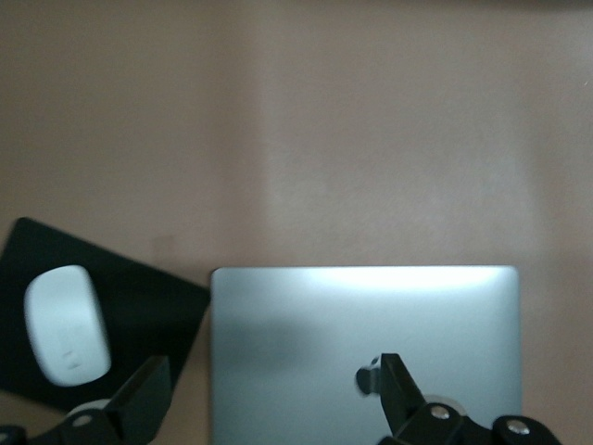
the white mouse located at (66, 323) horizontal offset from tool tip: left 20 cm
remaining stroke from fingertips to the white mouse located at (66, 323): 16 cm
